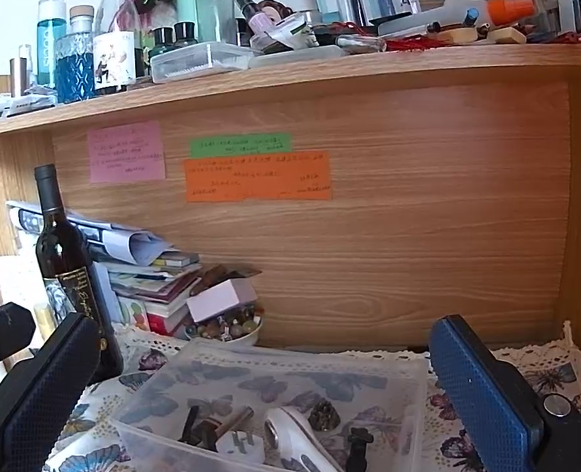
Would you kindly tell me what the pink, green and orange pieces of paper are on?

They are on the wooden back panel, below the shelf.

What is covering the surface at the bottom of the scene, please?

A patterned cloth with butterflies

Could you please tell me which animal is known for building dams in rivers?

The beaver

Give me the depth of the surface at (177, 403). Roughly is fine.

Approximately 42 centimeters

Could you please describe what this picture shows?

A gripper's dark fingers reach toward a clear plastic container of small items on a cloth-covered surface, with a dark bottle, stacked books and papers, and a cluttered wooden shelf behind.

